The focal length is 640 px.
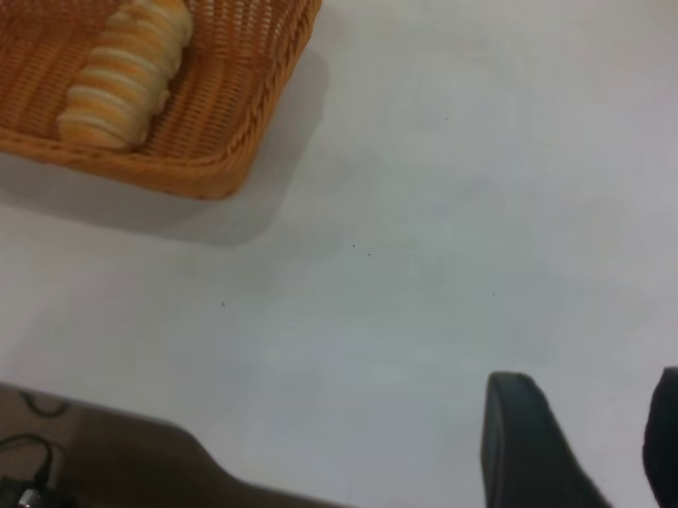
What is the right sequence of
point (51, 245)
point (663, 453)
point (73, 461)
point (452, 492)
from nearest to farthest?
point (663, 453) < point (452, 492) < point (51, 245) < point (73, 461)

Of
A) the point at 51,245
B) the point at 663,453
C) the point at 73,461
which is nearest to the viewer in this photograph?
the point at 663,453

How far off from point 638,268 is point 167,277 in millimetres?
338

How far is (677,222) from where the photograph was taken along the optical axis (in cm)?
48.1

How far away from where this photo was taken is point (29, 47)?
0.544 metres

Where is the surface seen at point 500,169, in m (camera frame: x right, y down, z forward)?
(0.130, -0.070, 0.504)

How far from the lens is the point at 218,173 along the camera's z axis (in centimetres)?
40.8

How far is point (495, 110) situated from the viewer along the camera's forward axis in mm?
529

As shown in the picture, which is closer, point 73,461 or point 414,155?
point 414,155

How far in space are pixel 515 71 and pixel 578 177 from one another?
112 mm

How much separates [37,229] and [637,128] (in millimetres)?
472

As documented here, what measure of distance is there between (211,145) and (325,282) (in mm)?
143

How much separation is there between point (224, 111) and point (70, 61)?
0.140m

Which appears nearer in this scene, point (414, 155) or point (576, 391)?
point (576, 391)

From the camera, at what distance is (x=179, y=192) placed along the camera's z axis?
1.539 feet

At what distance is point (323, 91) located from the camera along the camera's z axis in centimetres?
54.1

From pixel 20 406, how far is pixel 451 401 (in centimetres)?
119.9

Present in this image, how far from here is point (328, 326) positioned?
450mm

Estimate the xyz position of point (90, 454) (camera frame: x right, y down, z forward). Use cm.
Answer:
(-48.8, 39.4, 131.0)

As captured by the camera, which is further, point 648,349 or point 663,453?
point 648,349

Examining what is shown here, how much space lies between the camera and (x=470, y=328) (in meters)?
0.448

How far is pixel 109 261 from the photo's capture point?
0.474 meters

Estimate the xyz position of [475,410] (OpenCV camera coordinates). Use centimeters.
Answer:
(9.3, 9.9, 42.3)
